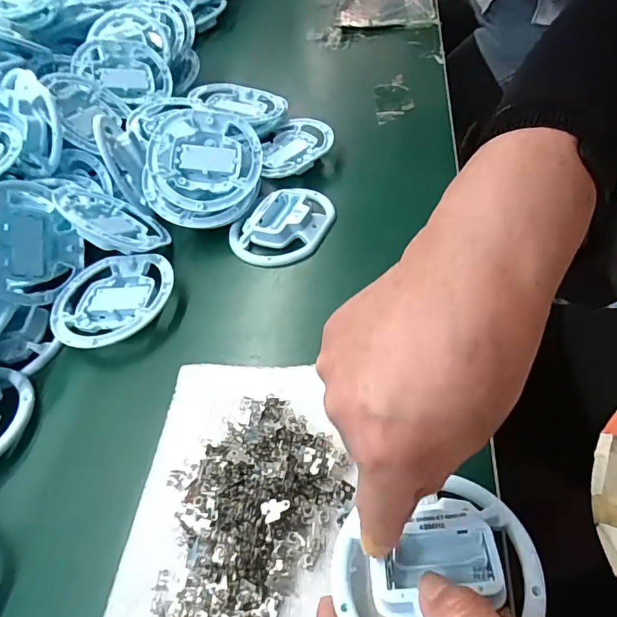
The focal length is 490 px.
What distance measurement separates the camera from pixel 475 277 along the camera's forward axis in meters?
0.177

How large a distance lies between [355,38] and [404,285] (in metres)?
0.666

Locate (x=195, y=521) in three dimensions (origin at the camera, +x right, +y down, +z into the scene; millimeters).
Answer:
(-65, 126, 308)

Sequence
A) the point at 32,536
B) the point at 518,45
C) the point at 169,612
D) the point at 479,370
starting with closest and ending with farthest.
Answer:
1. the point at 479,370
2. the point at 169,612
3. the point at 32,536
4. the point at 518,45

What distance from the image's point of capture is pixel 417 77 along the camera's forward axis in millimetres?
613

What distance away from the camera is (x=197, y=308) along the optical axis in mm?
452

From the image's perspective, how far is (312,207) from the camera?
497mm

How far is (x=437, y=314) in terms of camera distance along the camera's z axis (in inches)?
7.00

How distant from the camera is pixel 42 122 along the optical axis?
506 millimetres

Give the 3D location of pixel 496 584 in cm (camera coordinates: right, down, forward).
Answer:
(8.9, 12.8, 22.8)

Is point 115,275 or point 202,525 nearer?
point 202,525

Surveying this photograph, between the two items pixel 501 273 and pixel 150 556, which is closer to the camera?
pixel 501 273

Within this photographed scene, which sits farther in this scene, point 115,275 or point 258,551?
point 115,275

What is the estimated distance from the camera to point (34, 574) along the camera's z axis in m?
0.337

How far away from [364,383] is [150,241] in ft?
1.173

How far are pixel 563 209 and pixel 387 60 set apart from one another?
0.551 m

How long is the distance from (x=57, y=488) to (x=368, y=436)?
0.285 meters

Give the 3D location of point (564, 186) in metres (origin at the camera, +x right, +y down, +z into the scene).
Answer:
(0.104, -0.050, 0.185)

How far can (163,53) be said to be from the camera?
0.647 m

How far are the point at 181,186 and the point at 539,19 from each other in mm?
700

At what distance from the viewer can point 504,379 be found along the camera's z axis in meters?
0.175

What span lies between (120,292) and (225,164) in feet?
0.519

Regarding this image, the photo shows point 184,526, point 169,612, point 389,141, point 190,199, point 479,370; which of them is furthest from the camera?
point 389,141
